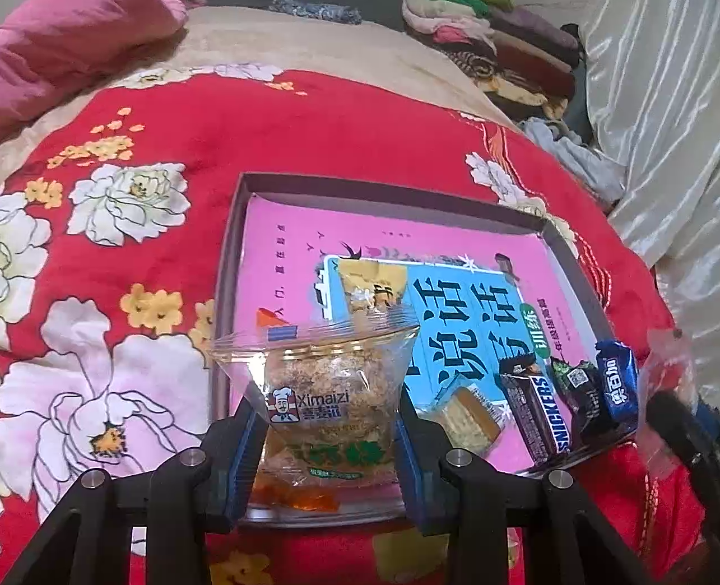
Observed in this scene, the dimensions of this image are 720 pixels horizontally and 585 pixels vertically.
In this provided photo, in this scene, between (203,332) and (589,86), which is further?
(589,86)

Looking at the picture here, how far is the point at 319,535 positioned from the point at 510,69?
6.091ft

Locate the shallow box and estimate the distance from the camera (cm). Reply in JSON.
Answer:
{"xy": [396, 199], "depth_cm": 28.3}

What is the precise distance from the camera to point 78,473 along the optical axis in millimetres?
105

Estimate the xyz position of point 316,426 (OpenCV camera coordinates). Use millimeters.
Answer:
(-12, 38, 92)

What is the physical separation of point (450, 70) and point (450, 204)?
0.86 m

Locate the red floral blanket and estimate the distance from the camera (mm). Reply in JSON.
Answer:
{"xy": [236, 138], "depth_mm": 313}

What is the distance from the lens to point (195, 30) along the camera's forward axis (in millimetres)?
713

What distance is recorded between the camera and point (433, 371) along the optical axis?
208 mm

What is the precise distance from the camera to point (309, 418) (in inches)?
3.61

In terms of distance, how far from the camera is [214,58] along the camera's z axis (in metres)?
0.52

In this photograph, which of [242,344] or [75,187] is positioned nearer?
[242,344]

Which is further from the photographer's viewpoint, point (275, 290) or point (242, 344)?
point (275, 290)

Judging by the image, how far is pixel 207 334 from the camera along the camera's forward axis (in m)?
0.18

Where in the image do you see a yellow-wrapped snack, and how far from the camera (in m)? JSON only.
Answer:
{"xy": [371, 283], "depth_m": 0.176}

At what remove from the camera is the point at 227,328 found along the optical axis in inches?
7.01

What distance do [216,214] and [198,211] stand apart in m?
0.01

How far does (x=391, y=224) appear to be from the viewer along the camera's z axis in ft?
0.93

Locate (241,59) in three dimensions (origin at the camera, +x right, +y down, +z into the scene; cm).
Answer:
(-21.7, -45.5, 53.2)

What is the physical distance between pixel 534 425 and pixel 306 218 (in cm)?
21.8
